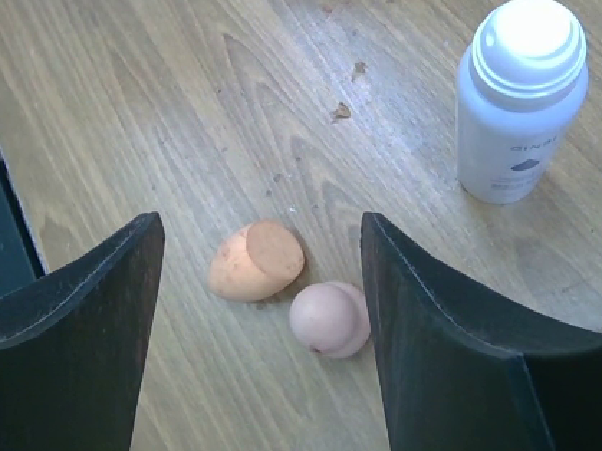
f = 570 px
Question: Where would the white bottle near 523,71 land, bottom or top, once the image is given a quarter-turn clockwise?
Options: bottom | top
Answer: bottom

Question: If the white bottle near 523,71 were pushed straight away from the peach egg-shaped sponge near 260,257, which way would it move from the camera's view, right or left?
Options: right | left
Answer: right

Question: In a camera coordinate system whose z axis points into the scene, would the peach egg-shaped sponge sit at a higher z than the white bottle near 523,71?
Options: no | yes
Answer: yes

